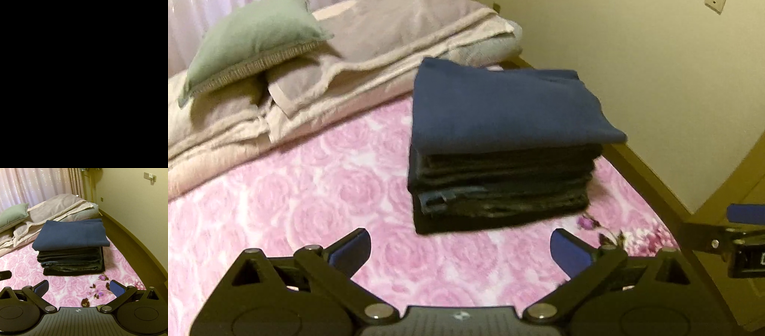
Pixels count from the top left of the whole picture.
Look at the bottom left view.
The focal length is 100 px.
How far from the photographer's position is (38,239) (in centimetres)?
42.7

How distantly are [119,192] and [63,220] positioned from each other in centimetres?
117.9

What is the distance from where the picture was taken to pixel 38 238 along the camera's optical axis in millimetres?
431

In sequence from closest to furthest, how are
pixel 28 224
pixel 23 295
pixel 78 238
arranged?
pixel 23 295 < pixel 78 238 < pixel 28 224

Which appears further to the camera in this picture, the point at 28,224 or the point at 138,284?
the point at 28,224

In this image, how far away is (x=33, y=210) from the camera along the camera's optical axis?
84.4cm

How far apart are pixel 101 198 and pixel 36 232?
166.7cm

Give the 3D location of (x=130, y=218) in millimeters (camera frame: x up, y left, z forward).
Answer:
(540, -742, 1361)

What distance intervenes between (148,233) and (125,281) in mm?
1044

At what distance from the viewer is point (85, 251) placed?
409mm

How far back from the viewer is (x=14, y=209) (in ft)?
2.064

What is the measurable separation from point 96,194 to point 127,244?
1.337 m

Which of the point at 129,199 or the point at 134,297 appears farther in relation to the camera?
the point at 129,199

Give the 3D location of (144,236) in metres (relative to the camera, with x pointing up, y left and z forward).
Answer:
(0.246, -0.893, 1.223)

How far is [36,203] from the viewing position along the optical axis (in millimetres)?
1485

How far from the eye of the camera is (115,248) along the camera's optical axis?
61.5 centimetres

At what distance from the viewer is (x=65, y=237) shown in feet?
1.339

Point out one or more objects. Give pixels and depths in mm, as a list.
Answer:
- curtain (14, 187): 1049 mm
- rolled duvet (55, 209): 748 mm
- pink rose-patterned bed (20, 271): 553 mm
- green cushion (9, 217): 575 mm
- folded navy garment (71, 235): 414 mm
